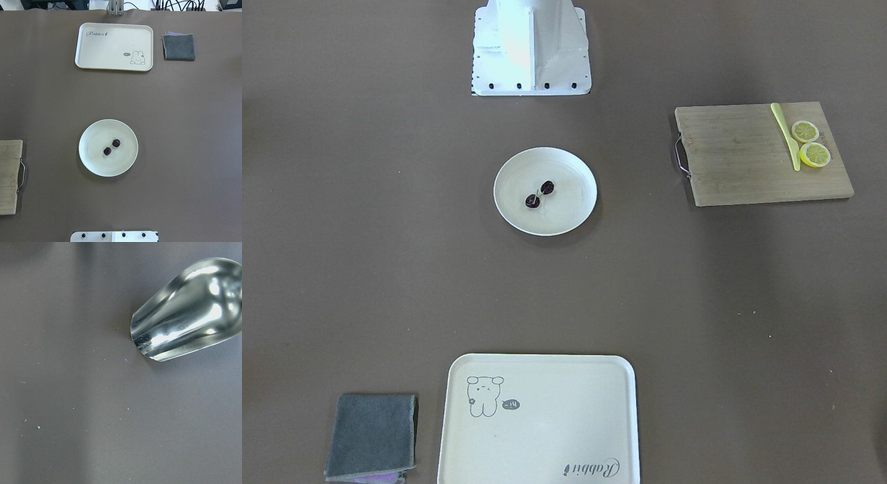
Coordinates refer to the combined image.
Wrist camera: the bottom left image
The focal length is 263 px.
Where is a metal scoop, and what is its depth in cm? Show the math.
Location: (195, 308)
Edges: (188, 267), (213, 345)
Size in the image = sqrt((213 - 188)^2 + (345 - 267)^2) = 82 px
Real size ≈ 9.8 cm
Depth = focal length * real size / size in the image = 263 * 9.8 / 82 = 31.4 cm
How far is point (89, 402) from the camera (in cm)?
34.3
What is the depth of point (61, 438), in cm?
34.1
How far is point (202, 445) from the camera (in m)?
0.331
